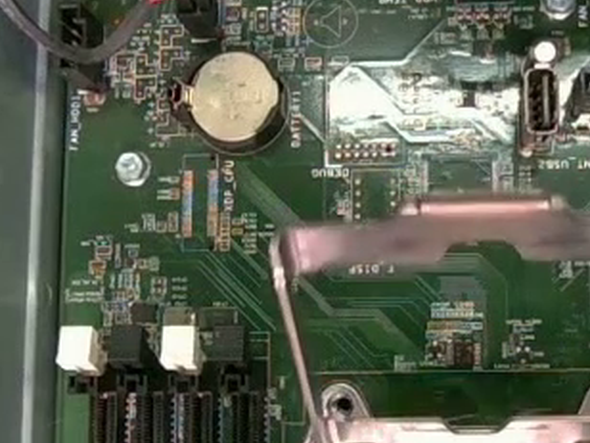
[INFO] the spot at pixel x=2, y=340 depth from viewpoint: 16 cm
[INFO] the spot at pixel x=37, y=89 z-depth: 18 cm
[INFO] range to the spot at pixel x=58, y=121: 18 cm
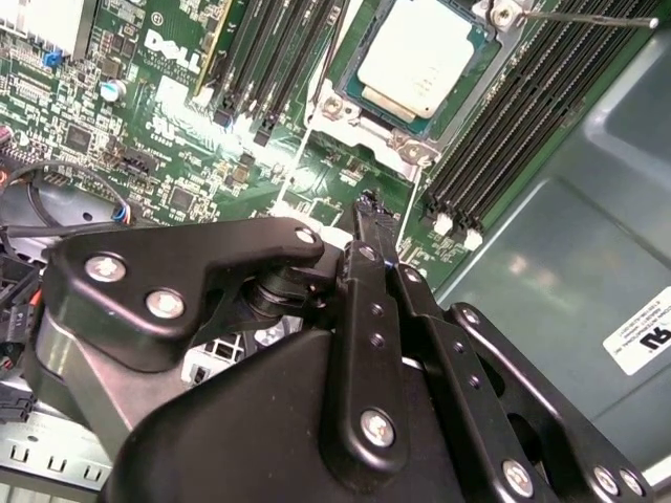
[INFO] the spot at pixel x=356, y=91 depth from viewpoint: 20 cm
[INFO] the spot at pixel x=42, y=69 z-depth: 20 cm
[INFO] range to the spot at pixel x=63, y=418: 20 cm
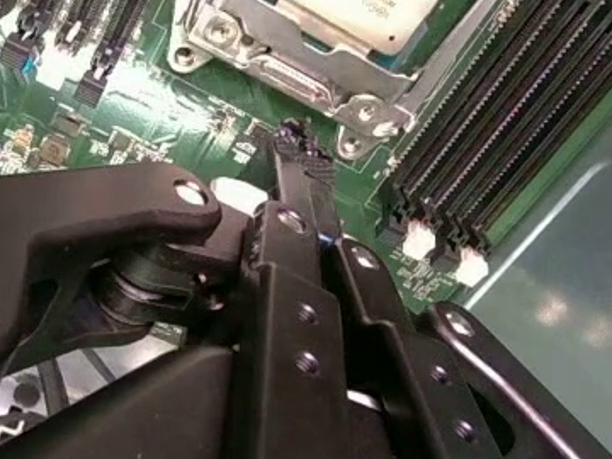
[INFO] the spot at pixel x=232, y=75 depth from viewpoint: 19 cm
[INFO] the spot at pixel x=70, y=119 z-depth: 19 cm
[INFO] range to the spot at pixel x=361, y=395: 10 cm
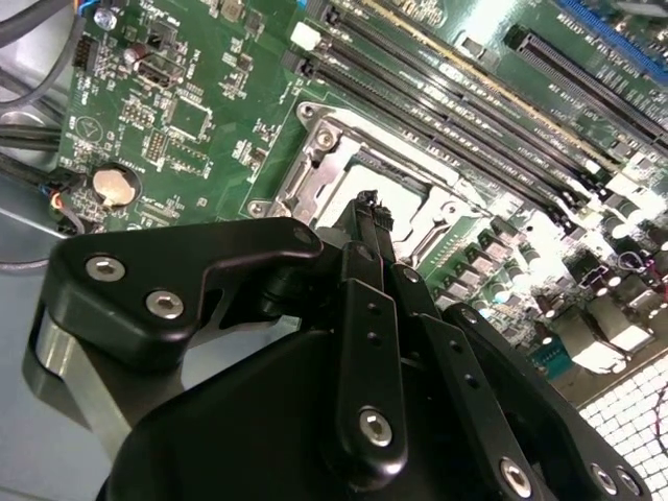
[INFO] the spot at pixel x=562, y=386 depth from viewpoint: 25 cm
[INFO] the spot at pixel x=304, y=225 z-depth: 12 cm
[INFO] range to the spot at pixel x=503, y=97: 17 cm
